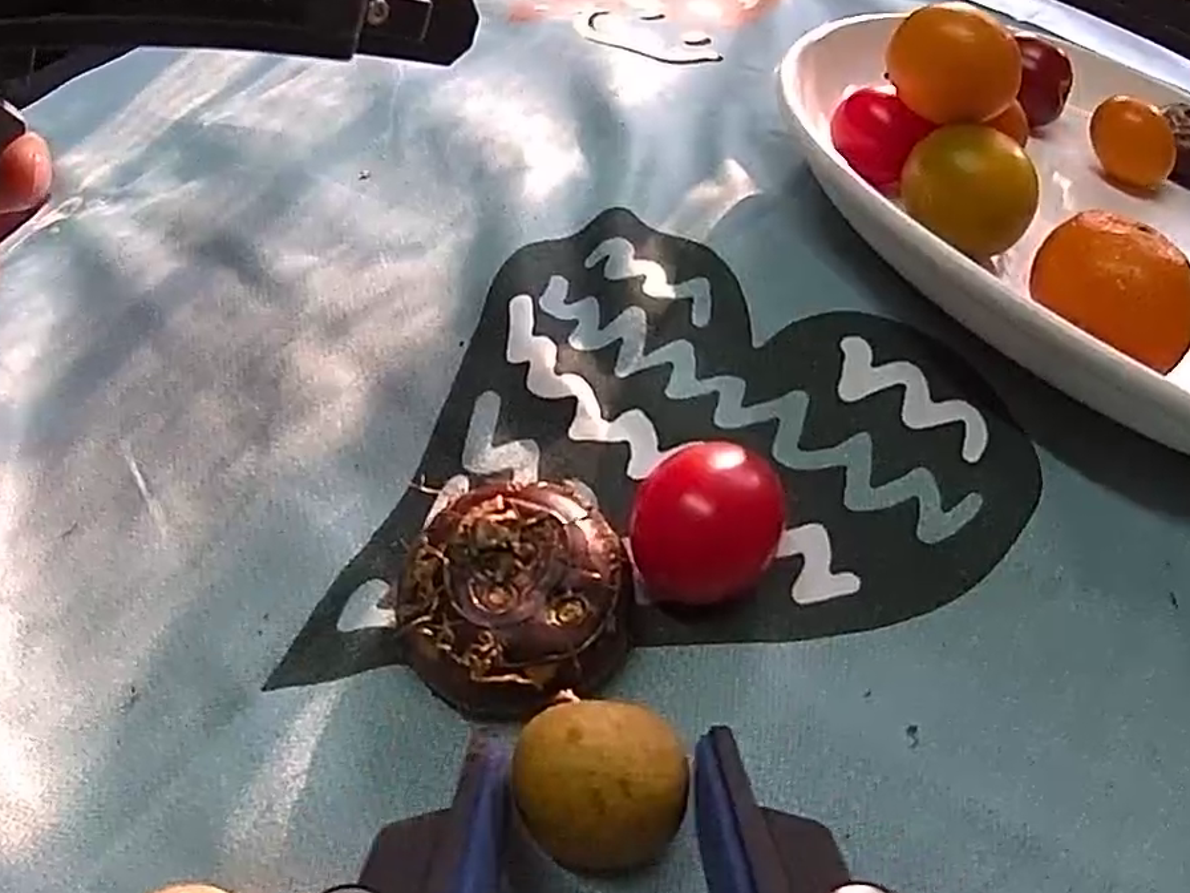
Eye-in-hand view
Q1. For a robot that picked up the round yellow-green fruit at (603, 787), which way would it carry it to reach the white oval plate at (1014, 331), left or right in the frame?
A1. right

Q2. In image coordinates, must the round yellow-green fruit at (603, 787) move up or down to reach the red tomato at (703, 521)?
A2. up

Q3. Would you say the red tomato at (703, 521) is narrower than 0.01m? Return a boolean.
A3. false

Q4. To reach the white oval plate at (1014, 331) in this image, which way should the red tomato at (703, 521) go vertically?
A4. up

Q5. The red tomato at (703, 521): which way does the white oval plate at (1014, 331) have to move to get there, right or left?
A5. left

